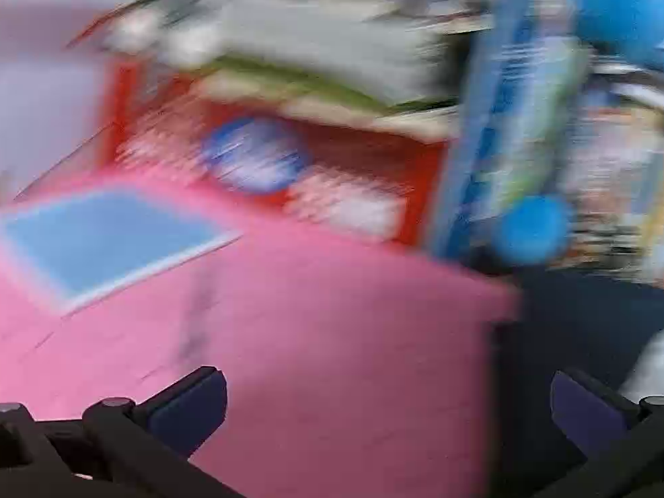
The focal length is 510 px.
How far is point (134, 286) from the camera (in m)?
0.323
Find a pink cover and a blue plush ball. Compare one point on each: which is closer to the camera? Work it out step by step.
Pink cover: pixel (351, 350), depth ≈ 33.1 cm
Blue plush ball: pixel (530, 235), depth ≈ 45.5 cm
Depths: 33.1 < 45.5
Closer to the camera: pink cover
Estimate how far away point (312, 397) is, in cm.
27.8
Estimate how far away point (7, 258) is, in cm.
29.7
